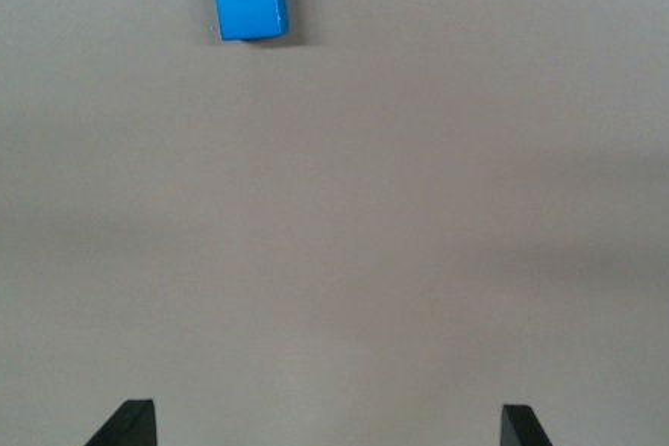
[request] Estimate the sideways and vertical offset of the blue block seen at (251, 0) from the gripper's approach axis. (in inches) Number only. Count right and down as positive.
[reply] -3.3, -7.3
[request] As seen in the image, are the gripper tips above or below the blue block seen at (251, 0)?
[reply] below
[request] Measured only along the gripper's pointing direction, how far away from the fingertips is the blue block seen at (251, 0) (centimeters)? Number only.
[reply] 32.8
